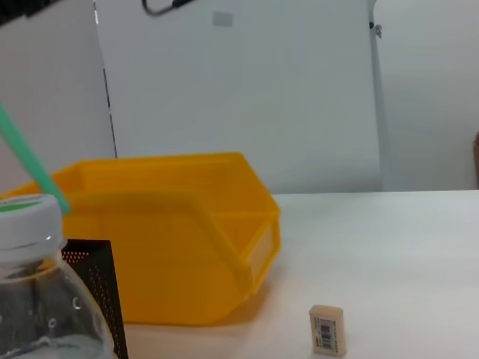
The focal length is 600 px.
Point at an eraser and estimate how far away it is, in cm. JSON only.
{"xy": [327, 329], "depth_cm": 42.8}
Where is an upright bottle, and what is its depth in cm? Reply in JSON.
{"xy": [21, 282], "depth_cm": 22.7}
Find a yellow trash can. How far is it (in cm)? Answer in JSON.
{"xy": [192, 235], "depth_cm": 46.8}
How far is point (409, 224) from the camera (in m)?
0.671
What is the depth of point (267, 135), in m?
0.876
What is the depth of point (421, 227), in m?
0.659
